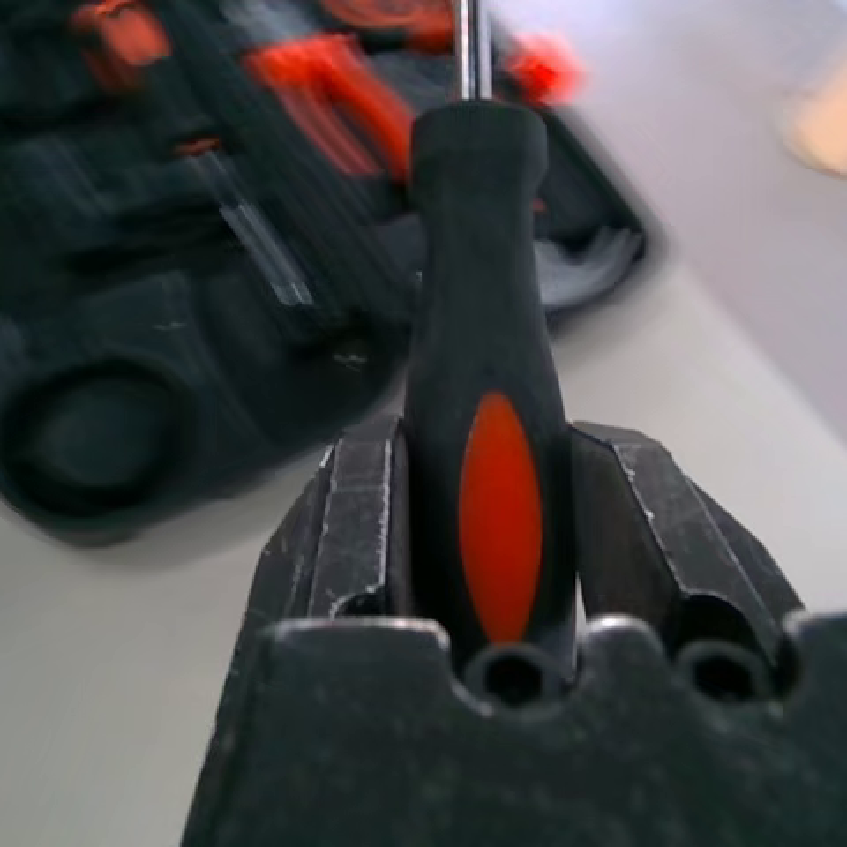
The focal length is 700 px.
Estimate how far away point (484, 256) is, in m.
0.10
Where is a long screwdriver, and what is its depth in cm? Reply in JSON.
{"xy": [486, 424], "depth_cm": 9.4}
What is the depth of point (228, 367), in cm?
23.6
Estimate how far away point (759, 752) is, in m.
0.05
